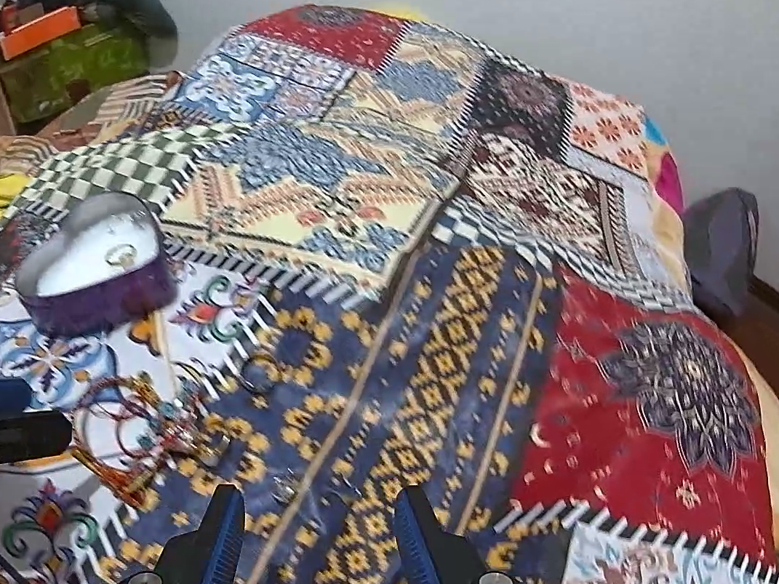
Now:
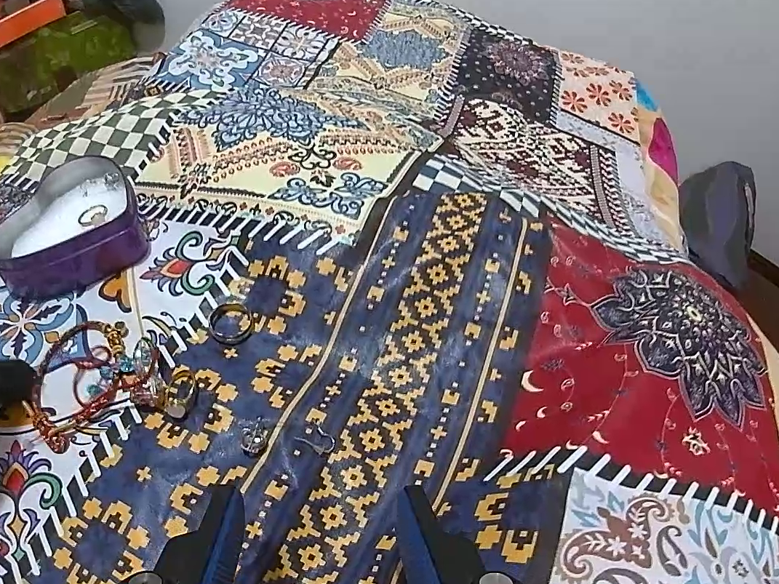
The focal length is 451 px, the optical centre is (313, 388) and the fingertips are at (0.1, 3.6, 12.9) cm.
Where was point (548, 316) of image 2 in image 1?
[558, 372]
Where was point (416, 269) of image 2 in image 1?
[436, 325]
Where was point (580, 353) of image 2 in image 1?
[586, 410]
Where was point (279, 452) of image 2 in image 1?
[307, 500]
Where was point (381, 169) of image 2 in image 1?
[403, 219]
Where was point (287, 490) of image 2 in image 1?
[316, 537]
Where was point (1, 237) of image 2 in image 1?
[26, 271]
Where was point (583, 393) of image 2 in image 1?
[587, 448]
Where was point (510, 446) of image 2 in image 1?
[518, 497]
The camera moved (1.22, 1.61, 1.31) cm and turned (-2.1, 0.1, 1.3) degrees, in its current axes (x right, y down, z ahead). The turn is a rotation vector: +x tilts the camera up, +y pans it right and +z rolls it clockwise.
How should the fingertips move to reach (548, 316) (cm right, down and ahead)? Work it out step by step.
Same point in image 1: (558, 372)
Lens distortion: too large to triangulate
Depth by eye: about 19.5 cm
Right of the camera: about 11.4 cm
Down from the camera: about -3.5 cm
Offset = (right, down, depth) - fingertips = (11.4, -3.5, 19.5) - (0.1, 3.6, 12.9) = (11.3, -7.1, 6.6) cm
Between the fingers? no
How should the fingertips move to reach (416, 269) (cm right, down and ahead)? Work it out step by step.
Same point in image 1: (436, 325)
Lens distortion: too large to triangulate
Depth by eye: about 20.8 cm
Right of the camera: about 5.0 cm
Down from the camera: about -5.7 cm
Offset = (right, down, depth) - fingertips = (5.0, -5.7, 20.8) - (0.1, 3.6, 12.9) = (4.9, -9.3, 7.9) cm
Between the fingers? no
